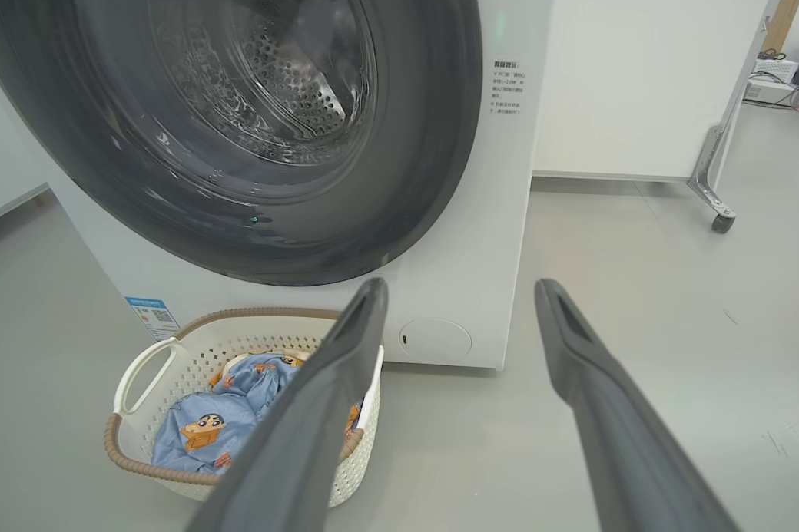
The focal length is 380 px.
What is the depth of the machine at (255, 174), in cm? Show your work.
Actual size ≈ 56.1 cm
Endpoints: (45, 174), (530, 174)
Size in pixels = 530 − 45 = 485 px
Depth = focal length × actual size / size in pixels = 380 × 56.1 / 485 = 44.0 cm
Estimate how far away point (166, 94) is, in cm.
41.2
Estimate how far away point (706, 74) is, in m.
0.91
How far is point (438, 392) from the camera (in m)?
0.62
